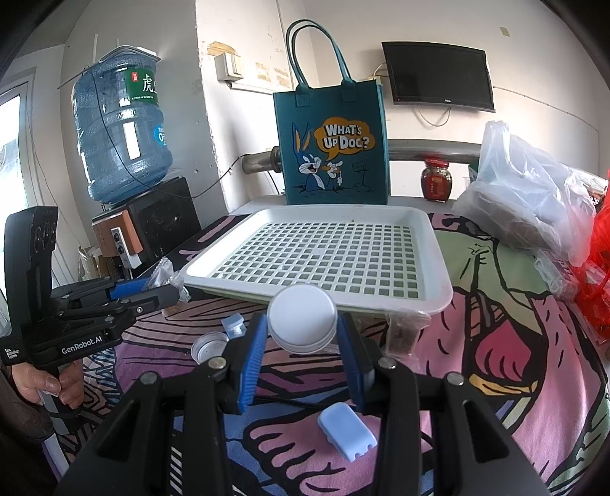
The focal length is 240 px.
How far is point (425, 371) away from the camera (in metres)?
0.153

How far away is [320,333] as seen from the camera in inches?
4.60

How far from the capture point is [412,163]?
136.9cm

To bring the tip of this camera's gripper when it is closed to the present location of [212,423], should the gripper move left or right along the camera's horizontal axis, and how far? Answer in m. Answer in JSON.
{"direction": "left", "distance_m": 0.025}

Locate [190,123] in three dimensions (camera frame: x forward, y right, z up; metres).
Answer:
(0.523, -0.313, 0.376)

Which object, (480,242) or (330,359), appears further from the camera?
(480,242)

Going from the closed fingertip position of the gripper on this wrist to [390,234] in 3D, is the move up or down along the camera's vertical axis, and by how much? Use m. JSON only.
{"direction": "up", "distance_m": 0.073}

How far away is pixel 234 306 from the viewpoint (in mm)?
265

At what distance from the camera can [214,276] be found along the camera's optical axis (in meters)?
0.312

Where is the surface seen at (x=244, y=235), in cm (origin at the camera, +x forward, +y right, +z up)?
(40.2, -10.1, 3.9)

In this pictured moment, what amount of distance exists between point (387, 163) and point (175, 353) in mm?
513

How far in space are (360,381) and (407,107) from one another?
5.543 ft

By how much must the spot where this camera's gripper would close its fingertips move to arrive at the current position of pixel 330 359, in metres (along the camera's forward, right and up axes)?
(0.056, 0.023, -0.050)

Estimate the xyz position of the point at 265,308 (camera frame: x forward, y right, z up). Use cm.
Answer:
(25.5, -4.1, -5.6)

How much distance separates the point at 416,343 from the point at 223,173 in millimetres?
611

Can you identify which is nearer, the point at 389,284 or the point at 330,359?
the point at 330,359

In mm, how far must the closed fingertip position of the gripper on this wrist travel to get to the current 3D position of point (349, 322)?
31

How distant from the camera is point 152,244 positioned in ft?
1.541

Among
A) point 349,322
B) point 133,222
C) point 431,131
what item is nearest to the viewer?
point 349,322

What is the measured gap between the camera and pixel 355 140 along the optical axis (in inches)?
18.57

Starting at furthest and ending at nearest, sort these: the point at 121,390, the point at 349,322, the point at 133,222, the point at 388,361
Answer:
the point at 133,222 > the point at 121,390 > the point at 349,322 > the point at 388,361

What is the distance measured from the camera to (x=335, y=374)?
6.74 inches

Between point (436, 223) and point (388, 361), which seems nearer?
point (388, 361)

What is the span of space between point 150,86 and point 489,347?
790mm

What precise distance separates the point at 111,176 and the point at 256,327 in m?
0.539

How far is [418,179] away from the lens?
140.4 cm

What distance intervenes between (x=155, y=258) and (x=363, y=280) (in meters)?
0.476
